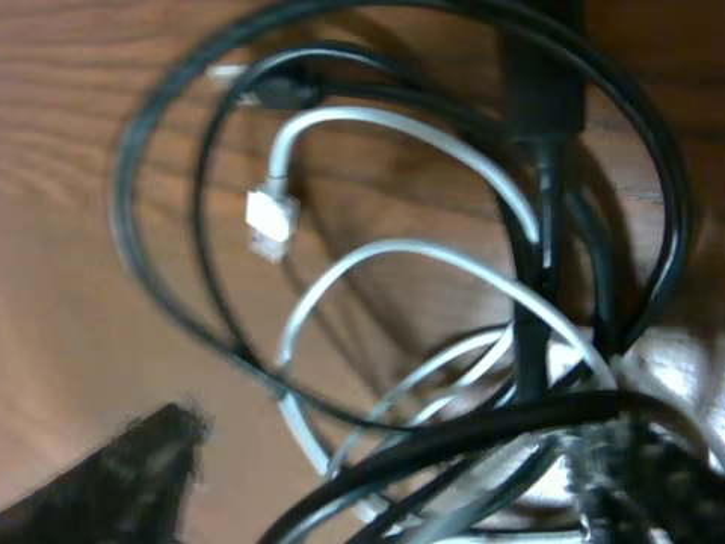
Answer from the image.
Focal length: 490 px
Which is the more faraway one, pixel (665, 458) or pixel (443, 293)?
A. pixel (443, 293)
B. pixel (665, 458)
A
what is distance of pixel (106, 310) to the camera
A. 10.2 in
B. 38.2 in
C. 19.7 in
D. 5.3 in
A
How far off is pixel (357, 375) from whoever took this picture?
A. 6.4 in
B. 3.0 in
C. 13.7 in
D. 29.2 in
A
